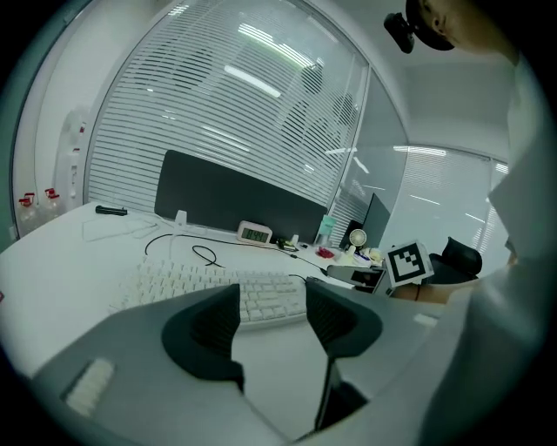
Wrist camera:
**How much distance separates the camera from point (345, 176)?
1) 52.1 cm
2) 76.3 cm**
2

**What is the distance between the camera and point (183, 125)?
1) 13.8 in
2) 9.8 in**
1

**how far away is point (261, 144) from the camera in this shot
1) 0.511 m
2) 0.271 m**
1

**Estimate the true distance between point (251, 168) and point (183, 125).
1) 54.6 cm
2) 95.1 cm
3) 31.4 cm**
3

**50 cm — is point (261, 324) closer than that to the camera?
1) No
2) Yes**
2

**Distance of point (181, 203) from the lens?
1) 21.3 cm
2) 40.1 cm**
2

